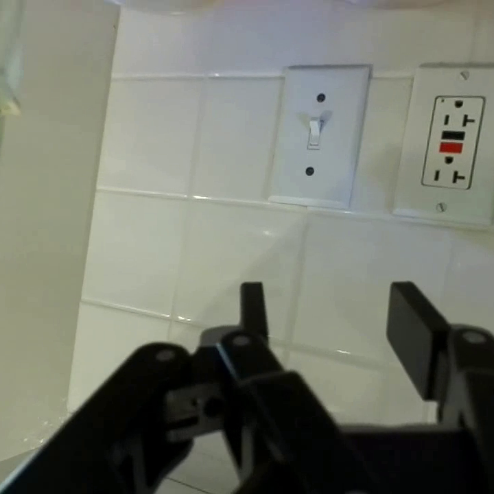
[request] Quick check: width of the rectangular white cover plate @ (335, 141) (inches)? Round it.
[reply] Probably around 3in.
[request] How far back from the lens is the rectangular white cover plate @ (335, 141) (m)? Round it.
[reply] About 0.40m.
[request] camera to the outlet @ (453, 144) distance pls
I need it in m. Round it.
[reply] About 0.37m.
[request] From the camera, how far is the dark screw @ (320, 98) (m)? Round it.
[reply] Approximately 0.41m.
